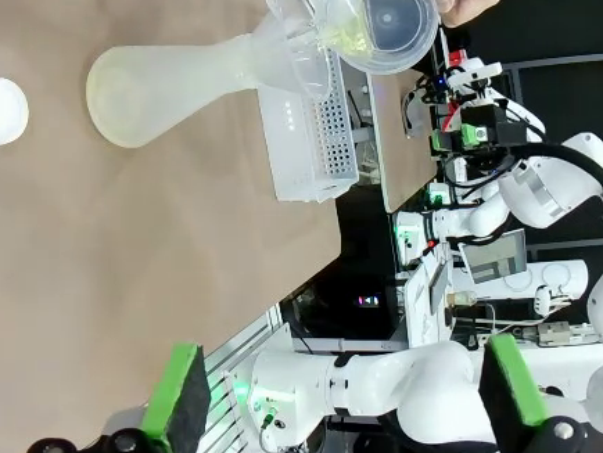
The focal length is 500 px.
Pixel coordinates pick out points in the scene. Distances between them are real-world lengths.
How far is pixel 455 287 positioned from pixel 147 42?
247.1cm

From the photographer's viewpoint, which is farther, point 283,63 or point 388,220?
point 388,220

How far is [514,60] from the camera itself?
164.17 inches

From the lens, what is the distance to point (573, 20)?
3.856m

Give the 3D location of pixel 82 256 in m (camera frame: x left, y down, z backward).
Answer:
(0.201, 0.028, -0.431)

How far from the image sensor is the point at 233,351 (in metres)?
0.869

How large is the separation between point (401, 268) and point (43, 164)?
1659 millimetres

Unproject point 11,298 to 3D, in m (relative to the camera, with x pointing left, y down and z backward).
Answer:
(0.234, 0.058, -0.356)

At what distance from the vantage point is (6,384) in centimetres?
33.9

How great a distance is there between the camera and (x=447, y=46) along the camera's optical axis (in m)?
3.851

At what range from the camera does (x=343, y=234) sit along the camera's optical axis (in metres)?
2.028

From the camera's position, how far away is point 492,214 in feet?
5.844

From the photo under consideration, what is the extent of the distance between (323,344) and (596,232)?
132.21 inches

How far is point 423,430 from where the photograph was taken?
2.356 ft

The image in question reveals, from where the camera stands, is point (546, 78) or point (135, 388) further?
point (546, 78)

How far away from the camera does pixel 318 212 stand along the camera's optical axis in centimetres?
91.4

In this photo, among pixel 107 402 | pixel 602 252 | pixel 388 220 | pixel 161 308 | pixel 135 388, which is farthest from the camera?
pixel 602 252

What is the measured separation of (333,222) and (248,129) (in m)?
0.316

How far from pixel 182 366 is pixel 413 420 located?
689 millimetres

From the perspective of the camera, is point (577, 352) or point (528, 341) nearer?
point (577, 352)

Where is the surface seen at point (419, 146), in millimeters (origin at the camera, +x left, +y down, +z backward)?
(-559, -384, -2329)

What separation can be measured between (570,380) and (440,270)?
2380mm

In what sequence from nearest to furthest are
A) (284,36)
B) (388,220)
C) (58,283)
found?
(284,36), (58,283), (388,220)
